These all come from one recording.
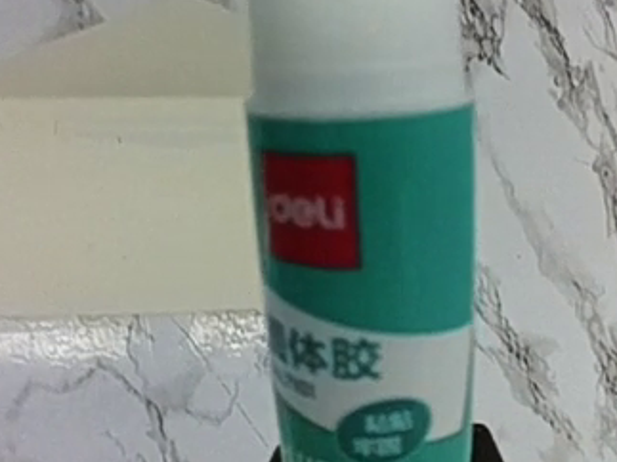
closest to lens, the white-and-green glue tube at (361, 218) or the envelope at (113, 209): the white-and-green glue tube
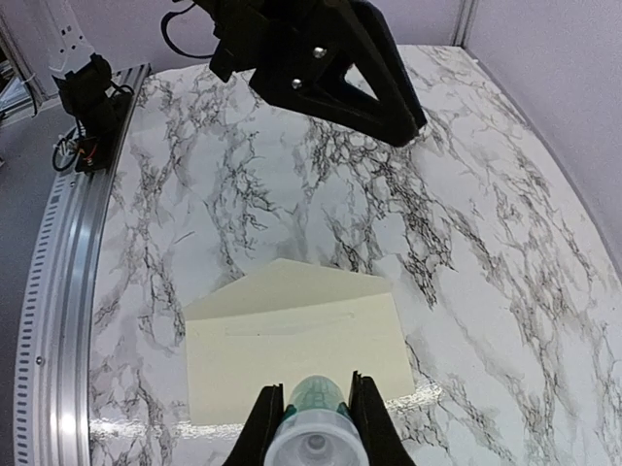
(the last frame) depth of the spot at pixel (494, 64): 586 mm
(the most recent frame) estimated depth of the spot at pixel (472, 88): 546 mm
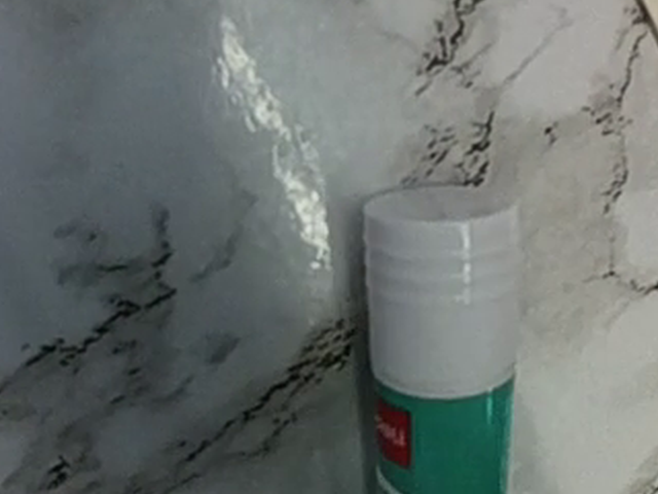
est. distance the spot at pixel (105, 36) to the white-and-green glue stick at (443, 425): 65 mm
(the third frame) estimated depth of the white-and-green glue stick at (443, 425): 86 mm
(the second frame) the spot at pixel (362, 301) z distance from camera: 339 mm
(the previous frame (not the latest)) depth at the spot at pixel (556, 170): 436 mm
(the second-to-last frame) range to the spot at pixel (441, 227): 385 mm
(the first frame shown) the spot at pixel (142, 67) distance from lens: 331 mm
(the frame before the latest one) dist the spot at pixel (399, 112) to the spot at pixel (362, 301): 226 mm
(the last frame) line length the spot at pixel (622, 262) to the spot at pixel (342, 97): 55 mm
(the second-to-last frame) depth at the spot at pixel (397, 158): 445 mm
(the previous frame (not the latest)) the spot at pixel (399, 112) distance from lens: 156 mm
